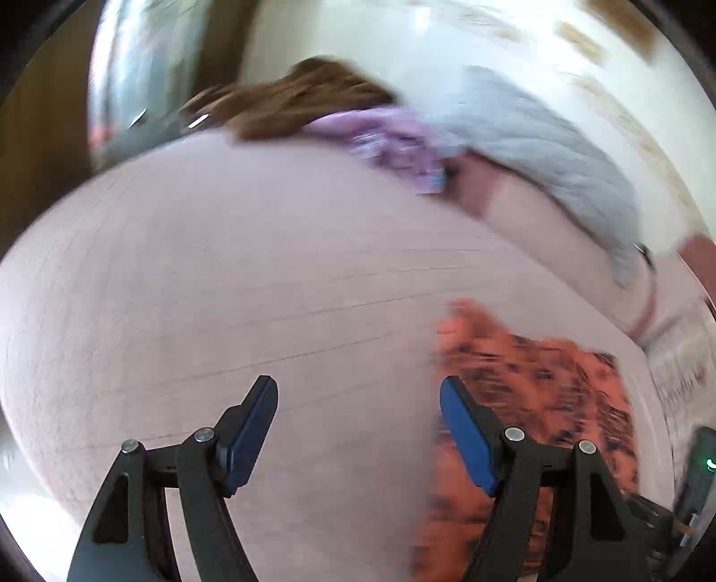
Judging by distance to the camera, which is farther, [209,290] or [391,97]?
[391,97]

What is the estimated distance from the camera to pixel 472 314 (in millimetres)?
245

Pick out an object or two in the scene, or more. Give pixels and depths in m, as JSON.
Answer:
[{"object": "grey quilted cover", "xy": [560, 170], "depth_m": 0.396}, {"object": "brown cloth", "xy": [287, 105], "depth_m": 0.430}, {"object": "orange flowered garment", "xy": [537, 403], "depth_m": 0.208}, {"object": "purple cloth", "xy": [385, 139], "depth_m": 0.439}, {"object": "pale quilted bed", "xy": [224, 291], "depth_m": 0.201}]

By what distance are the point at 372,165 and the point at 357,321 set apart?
15.09 inches

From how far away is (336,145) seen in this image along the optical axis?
50.3 cm

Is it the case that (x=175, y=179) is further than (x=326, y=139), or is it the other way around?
(x=326, y=139)

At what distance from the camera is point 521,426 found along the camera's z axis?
0.183 metres

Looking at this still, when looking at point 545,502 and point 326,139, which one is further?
point 326,139

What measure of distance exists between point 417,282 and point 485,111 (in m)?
0.421

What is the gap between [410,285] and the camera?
0.285 m

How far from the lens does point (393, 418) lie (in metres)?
0.181

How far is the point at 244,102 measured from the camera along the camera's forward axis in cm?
42.4

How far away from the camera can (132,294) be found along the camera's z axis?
16.6 centimetres

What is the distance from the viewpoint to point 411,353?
0.741 ft

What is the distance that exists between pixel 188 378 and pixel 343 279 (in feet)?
0.524

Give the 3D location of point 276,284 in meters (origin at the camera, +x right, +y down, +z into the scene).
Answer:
(-0.068, -0.019, 0.223)

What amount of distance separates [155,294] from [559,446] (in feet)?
1.234

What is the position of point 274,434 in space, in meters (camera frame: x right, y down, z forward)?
(-0.049, 0.076, 0.147)
